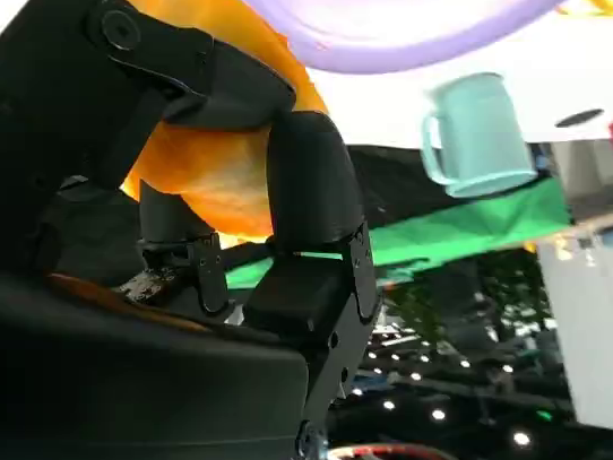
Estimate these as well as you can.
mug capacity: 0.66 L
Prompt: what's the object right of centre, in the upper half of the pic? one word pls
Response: mug

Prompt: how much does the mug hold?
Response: 0.66 L

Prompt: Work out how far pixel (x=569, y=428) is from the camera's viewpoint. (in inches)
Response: Roughly 156.5 inches.

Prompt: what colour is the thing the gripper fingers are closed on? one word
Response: orange

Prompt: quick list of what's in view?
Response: black gripper, orange item, mug, purple dish, green cloth, ceiling lights

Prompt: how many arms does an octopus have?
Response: eight arms

